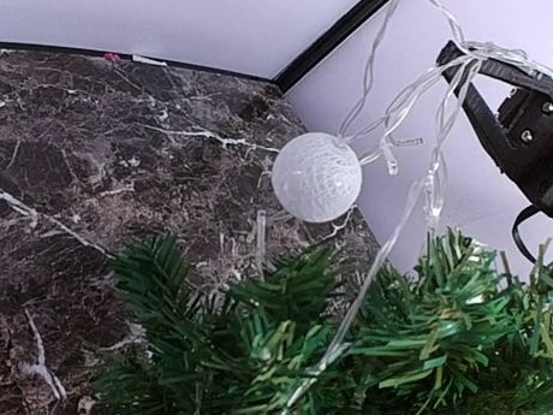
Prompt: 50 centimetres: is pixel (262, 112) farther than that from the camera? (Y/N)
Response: Y

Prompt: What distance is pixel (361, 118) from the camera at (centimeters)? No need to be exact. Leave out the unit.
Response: 82

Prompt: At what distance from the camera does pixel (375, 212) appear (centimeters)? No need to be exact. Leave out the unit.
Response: 83

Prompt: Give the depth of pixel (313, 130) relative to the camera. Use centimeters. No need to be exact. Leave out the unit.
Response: 89

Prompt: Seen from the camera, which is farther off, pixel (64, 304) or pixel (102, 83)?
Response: pixel (102, 83)

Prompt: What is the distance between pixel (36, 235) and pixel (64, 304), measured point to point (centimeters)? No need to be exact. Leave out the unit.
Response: 6

